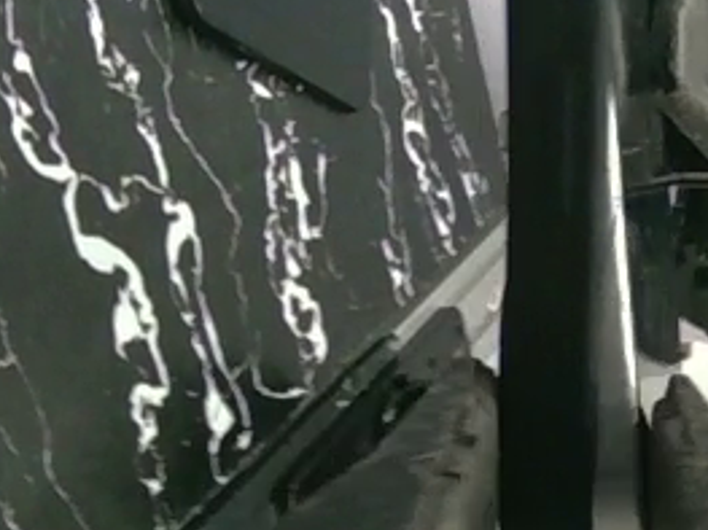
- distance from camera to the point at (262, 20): 52.1 centimetres
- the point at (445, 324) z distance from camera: 65.0 centimetres
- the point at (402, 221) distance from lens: 63.5 centimetres
